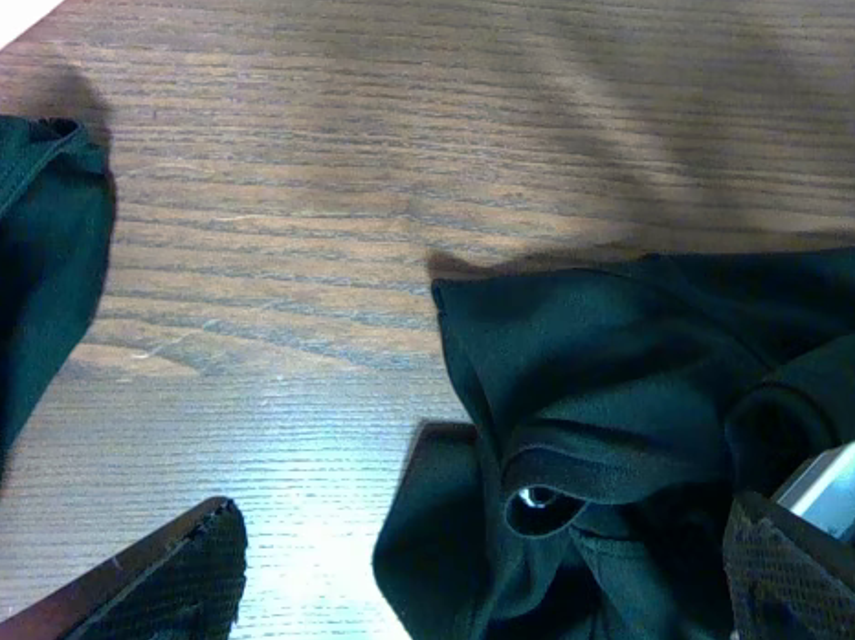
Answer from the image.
- In a per-half count of items, which half's total, right or left, does the black garment located at (661, 375) not add to?
= left
- Moving the black garment located at (661, 375) the greatest distance sideways to touch a side border, which border, right or left, would it touch?
= left
